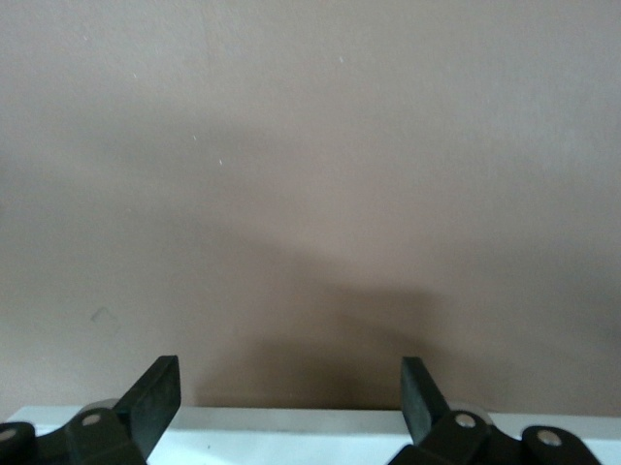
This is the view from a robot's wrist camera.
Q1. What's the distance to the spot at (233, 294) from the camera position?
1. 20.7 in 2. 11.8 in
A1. 2. 11.8 in

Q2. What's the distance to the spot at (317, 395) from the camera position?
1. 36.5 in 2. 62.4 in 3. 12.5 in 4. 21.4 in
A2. 3. 12.5 in

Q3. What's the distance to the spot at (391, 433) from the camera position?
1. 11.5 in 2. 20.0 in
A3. 1. 11.5 in

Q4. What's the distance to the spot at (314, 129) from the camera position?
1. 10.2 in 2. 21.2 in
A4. 1. 10.2 in

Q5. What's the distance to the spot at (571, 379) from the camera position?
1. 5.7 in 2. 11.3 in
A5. 2. 11.3 in

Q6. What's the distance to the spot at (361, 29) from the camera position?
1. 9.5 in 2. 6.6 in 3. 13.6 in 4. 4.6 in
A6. 1. 9.5 in

